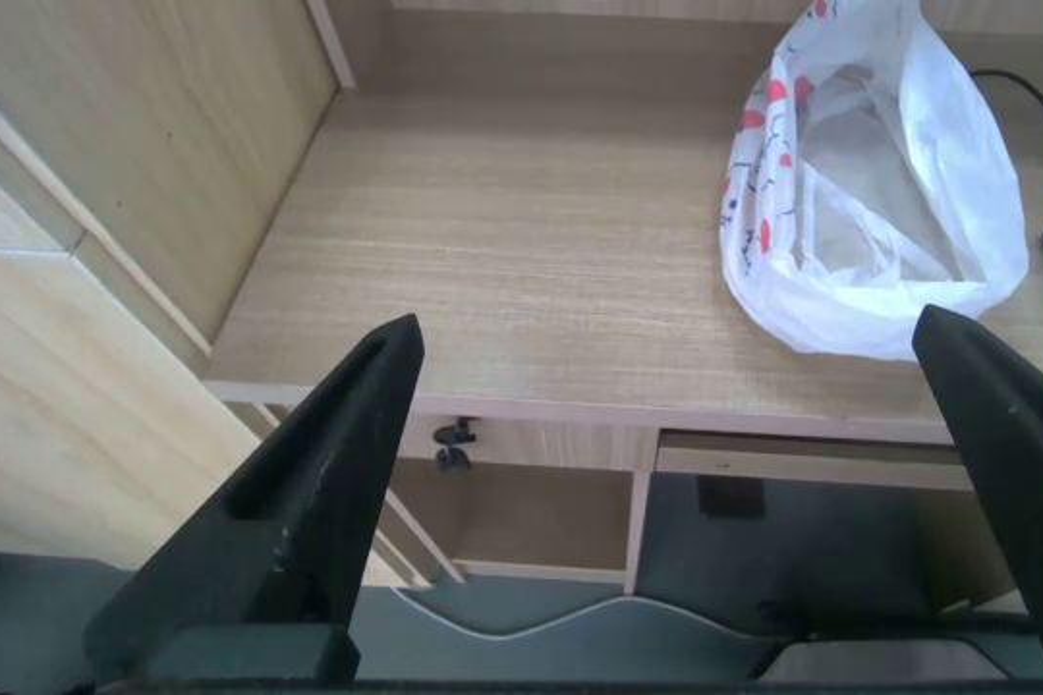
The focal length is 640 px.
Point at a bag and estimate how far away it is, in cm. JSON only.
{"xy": [868, 184], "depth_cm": 52.2}
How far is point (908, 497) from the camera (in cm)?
113.3
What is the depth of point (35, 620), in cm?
104.2
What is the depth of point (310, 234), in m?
0.494
